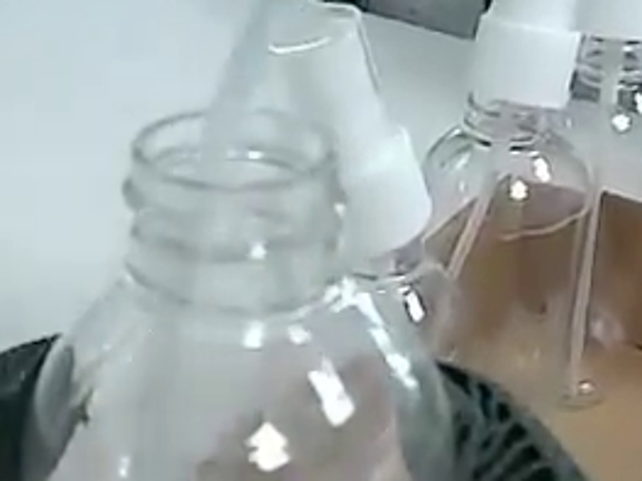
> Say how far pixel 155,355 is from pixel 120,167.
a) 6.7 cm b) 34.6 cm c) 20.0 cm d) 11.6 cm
b
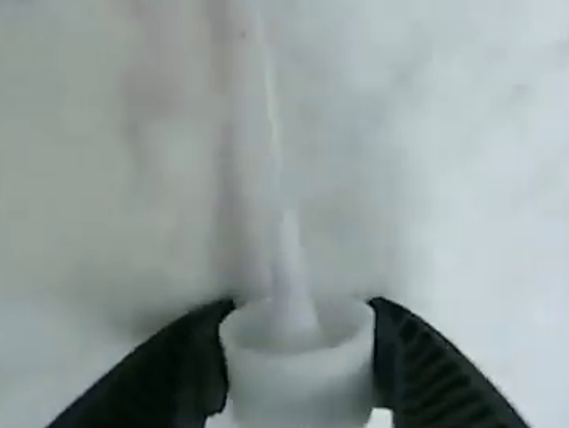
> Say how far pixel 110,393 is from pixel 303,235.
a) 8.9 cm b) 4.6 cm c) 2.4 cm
b
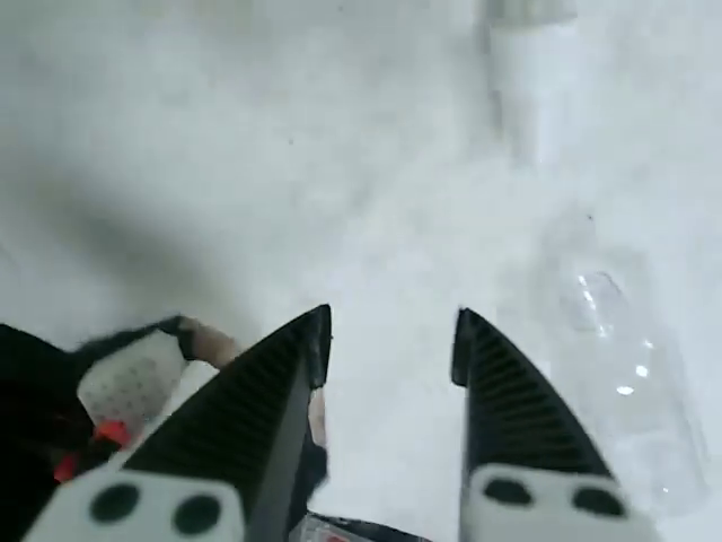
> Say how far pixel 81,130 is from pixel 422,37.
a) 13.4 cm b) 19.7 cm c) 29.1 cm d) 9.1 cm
a
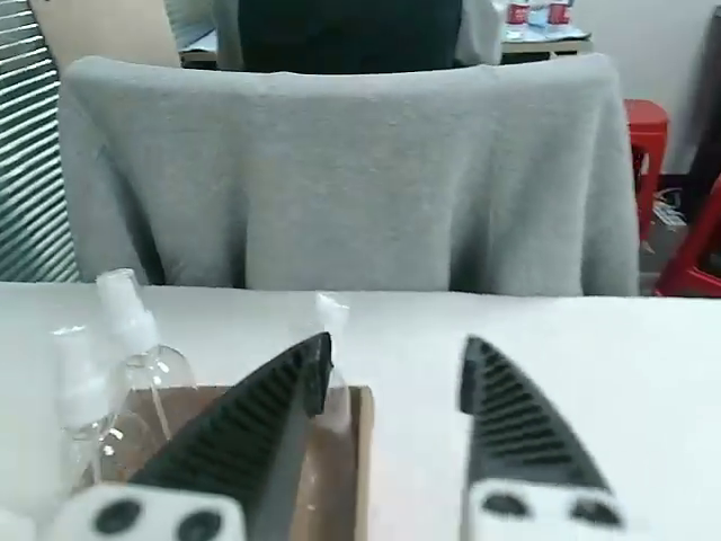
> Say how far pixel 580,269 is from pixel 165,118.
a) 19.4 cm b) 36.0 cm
b
